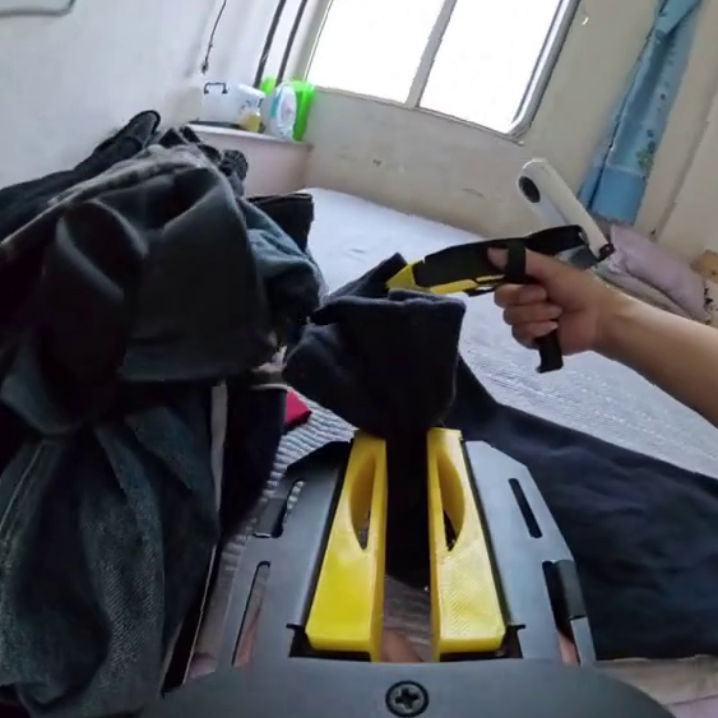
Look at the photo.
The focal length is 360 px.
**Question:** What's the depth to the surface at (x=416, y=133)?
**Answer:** 201.6 cm

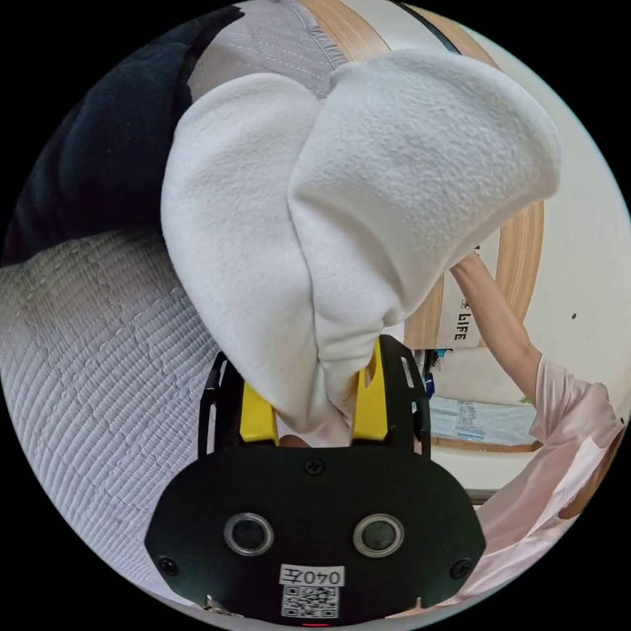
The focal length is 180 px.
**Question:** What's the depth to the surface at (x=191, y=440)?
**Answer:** 10.3 cm

